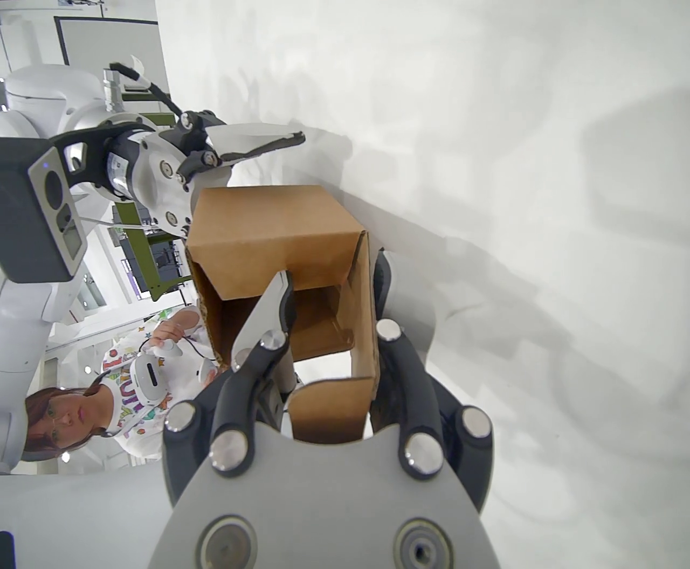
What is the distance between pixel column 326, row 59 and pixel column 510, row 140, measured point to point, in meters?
0.125 meters

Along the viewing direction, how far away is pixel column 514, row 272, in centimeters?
10.7 centimeters

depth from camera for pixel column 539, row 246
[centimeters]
9.6 centimeters

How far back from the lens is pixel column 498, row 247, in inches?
4.3 inches

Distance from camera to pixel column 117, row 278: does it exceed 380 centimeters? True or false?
true

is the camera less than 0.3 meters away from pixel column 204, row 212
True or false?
true

